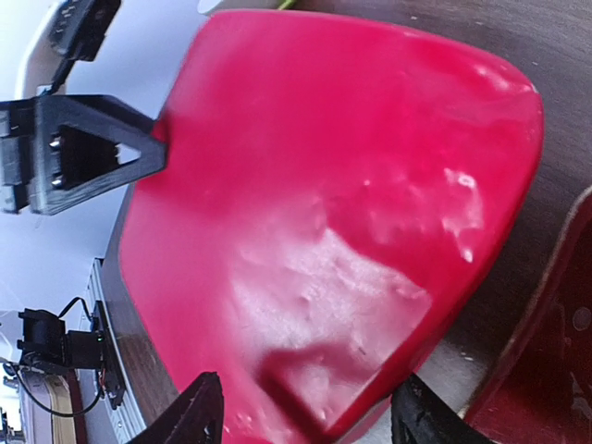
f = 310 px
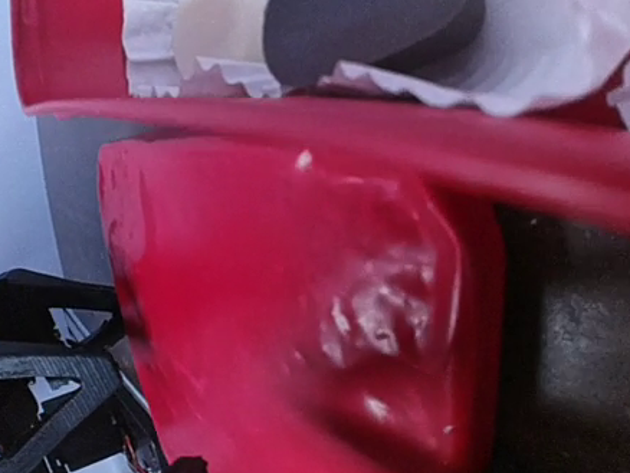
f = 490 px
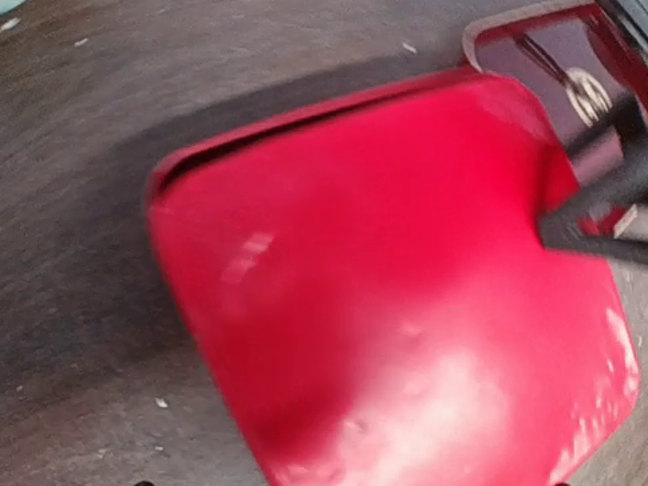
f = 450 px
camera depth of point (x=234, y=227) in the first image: 11.2 cm
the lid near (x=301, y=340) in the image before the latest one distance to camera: 10.5 cm
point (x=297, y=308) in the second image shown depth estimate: 10.4 cm
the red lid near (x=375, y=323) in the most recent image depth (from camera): 15.0 cm
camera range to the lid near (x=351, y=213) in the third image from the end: 8.3 cm
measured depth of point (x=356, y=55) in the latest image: 26.0 cm
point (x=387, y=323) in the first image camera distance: 7.2 cm
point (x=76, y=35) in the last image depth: 21.7 cm
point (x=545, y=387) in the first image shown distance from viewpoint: 9.1 cm
